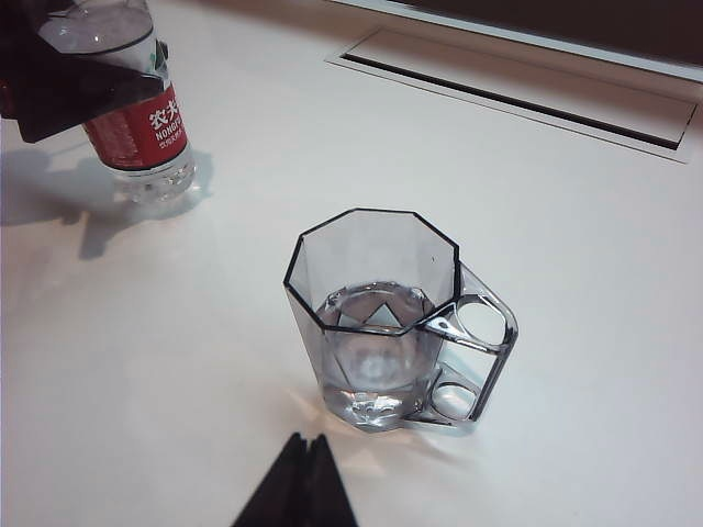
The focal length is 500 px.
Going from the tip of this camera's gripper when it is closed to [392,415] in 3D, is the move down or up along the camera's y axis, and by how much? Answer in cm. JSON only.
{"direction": "down", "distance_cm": 4.3}

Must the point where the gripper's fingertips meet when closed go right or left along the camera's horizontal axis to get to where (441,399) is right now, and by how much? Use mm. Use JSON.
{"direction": "right", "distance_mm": 53}

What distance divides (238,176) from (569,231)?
0.278m

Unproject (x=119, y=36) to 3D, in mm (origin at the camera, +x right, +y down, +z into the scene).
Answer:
(-143, -135, 301)

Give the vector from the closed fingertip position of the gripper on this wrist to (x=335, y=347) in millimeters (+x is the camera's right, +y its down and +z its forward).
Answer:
(0, -1, 115)

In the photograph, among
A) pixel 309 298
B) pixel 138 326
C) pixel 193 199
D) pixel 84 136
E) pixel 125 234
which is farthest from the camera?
pixel 84 136

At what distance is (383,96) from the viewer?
530 mm

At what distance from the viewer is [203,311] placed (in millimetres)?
338

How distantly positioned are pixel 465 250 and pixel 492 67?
0.294 meters

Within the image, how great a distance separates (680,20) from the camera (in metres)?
0.485

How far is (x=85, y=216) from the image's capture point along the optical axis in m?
0.413

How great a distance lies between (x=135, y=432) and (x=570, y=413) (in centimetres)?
24.1

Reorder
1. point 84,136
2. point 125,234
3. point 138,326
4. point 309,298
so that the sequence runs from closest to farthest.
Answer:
point 309,298, point 138,326, point 125,234, point 84,136

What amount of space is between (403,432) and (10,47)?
0.305 m

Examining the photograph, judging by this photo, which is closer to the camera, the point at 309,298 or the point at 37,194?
the point at 309,298

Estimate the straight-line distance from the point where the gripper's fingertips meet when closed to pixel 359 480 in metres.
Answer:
0.176

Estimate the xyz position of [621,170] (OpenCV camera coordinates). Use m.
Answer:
(0.222, -0.077, 0.423)

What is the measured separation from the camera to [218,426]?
0.916 ft

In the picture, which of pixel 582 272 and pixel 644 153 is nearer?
pixel 582 272

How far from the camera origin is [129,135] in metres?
0.333

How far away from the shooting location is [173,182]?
377 millimetres

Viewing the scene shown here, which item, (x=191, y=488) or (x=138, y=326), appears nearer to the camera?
(x=191, y=488)

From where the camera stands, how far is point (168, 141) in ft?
1.154

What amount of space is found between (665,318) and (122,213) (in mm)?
407

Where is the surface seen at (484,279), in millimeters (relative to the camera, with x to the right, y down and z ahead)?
(88, 12, 347)

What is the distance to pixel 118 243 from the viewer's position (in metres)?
0.389

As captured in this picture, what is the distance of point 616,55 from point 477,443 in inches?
19.16
